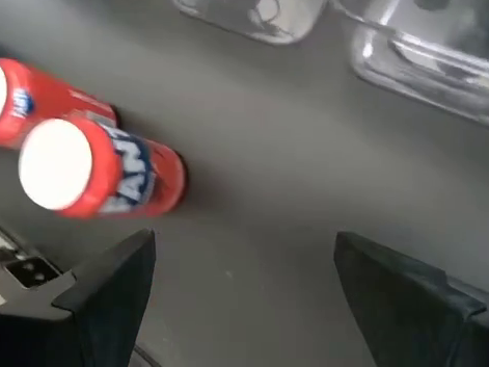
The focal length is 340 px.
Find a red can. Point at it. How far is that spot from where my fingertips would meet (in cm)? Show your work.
Where the fingertips would meet: at (245, 239), depth ≈ 10.9 cm
Red can: at (6, 96), depth ≈ 23.1 cm
Ahead = object depth - fingertip depth = 23.1 - 10.9 = 12.2 cm
Right of the fingertips ≈ -15.3 cm
Down from the fingertips ≈ -7.8 cm
Distance = √(ahead² + right² + down²) = √(12.2² + (-15.3)² + (-7.8)²) = 21.1 cm
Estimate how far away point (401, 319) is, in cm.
7.5
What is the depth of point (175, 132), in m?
0.322
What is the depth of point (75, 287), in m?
0.066
